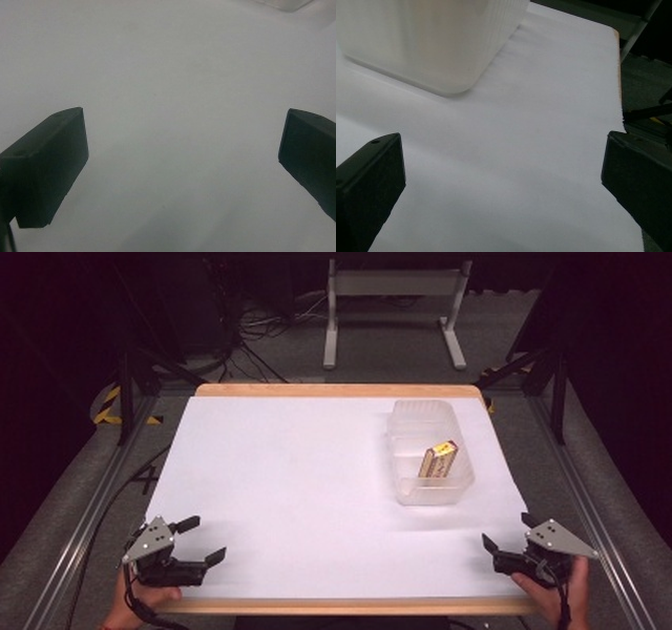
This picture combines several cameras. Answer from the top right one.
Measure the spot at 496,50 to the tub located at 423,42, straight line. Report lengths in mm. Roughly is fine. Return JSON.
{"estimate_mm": 96}
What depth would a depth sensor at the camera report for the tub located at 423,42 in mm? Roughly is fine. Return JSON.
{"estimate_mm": 157}
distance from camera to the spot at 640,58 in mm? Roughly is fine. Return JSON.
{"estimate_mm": 2164}
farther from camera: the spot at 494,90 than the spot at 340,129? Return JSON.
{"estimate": true}
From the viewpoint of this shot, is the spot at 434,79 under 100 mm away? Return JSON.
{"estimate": false}
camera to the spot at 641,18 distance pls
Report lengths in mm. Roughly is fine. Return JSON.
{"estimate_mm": 1520}
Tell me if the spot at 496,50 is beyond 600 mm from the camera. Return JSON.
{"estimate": false}
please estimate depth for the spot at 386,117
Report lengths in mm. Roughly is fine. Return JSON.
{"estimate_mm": 166}
